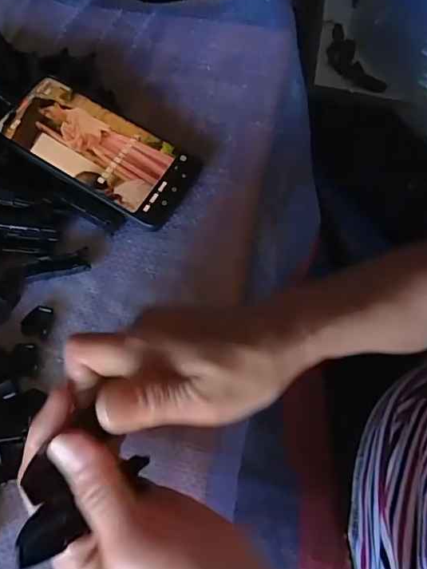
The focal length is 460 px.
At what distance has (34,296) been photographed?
0.325 metres

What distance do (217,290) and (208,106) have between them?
0.192 metres

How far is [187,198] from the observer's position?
0.370 metres

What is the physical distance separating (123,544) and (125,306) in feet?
0.546

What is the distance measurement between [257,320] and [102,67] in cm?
29.7

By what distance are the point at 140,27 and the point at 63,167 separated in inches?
8.97

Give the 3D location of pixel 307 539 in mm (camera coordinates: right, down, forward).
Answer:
(63, 180, 357)

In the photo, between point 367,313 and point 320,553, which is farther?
point 320,553

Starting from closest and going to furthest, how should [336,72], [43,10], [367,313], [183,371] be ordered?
[183,371] → [367,313] → [43,10] → [336,72]

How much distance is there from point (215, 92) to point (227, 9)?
0.131 metres

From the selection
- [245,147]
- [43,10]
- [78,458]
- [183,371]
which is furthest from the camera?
[43,10]

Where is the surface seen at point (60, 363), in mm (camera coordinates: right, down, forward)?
(-106, 54, 307)

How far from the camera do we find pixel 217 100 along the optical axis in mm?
425

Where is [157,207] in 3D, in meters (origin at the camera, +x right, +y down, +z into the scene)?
(-0.045, -0.061, 0.353)

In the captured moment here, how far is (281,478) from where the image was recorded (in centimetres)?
37.5

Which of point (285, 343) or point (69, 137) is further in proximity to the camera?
point (69, 137)

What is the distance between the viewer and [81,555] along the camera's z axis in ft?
0.637

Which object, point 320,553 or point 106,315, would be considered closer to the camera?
point 106,315

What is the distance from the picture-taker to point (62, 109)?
361mm

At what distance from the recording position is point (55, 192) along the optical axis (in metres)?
0.343

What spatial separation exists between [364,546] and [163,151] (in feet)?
1.082

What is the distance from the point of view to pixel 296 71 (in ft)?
1.503

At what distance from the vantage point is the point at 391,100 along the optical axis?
79.6 cm
